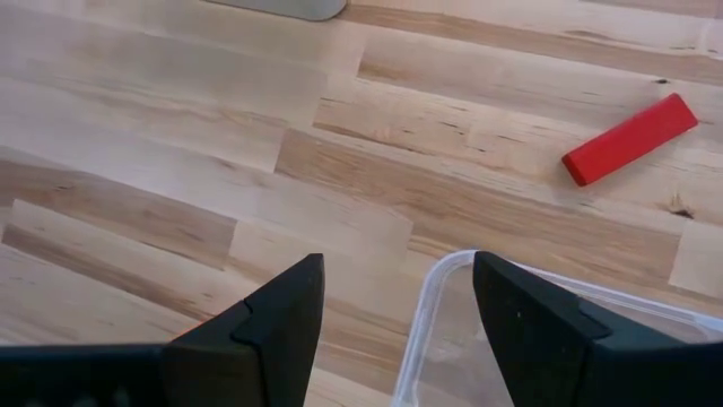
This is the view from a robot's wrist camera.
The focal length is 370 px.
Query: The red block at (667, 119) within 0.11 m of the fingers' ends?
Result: no
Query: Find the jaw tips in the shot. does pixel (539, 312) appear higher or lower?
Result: lower
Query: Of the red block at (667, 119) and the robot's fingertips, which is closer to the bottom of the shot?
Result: the robot's fingertips
